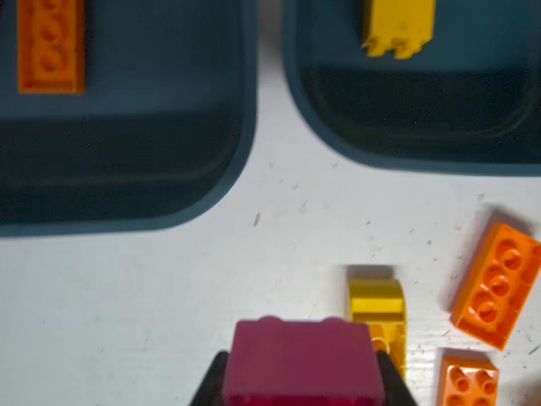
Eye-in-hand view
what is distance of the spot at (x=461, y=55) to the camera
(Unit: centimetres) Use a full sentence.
The estimated depth of the spot at (x=461, y=55) from the camera is 21.4cm.

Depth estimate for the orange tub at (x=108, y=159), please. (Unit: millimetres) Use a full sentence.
The distance between the lens and the orange tub at (x=108, y=159) is 236mm.

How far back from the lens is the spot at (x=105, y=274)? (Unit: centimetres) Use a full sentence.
The camera sees the spot at (x=105, y=274) at a depth of 25.0cm.

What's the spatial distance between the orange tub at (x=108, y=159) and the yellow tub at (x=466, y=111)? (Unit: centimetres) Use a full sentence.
The distance separating the orange tub at (x=108, y=159) and the yellow tub at (x=466, y=111) is roughly 21.4cm.

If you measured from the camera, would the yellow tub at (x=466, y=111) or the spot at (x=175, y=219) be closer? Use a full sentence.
Of the spot at (x=175, y=219) and the yellow tub at (x=466, y=111), the one nearer the lens is the spot at (x=175, y=219).

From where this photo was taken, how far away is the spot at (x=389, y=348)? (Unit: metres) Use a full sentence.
The z-distance from the camera to the spot at (x=389, y=348) is 0.225m.

